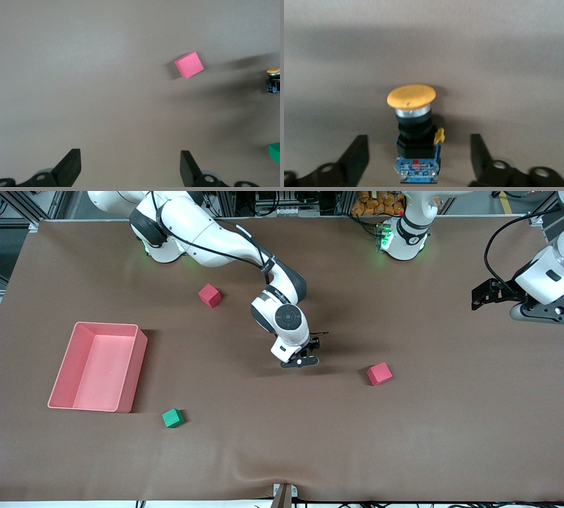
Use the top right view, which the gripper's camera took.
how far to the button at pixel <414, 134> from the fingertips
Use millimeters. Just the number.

9

